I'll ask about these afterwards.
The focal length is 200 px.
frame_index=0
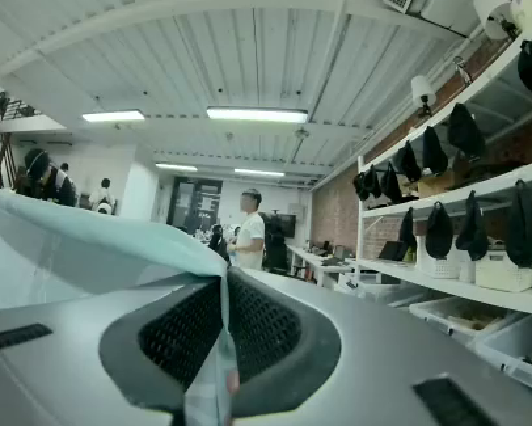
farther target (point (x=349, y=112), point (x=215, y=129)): point (x=215, y=129)
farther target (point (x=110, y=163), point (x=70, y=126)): point (x=110, y=163)
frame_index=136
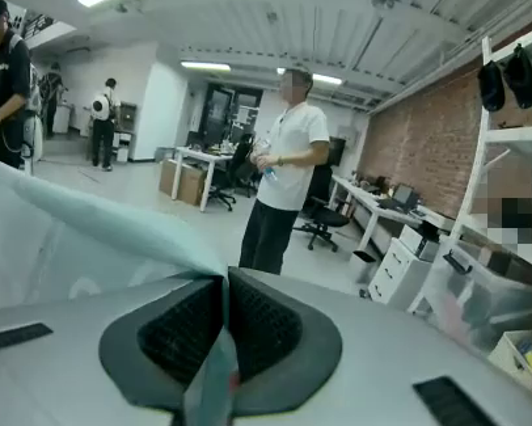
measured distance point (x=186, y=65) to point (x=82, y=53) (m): 3.47
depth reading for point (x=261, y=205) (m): 1.28
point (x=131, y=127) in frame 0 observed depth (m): 3.02
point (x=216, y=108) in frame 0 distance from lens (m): 2.05
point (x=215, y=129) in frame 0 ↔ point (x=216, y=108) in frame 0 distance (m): 1.16
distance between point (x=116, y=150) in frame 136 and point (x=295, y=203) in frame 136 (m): 3.71
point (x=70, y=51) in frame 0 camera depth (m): 1.15
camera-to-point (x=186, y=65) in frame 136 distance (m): 3.22
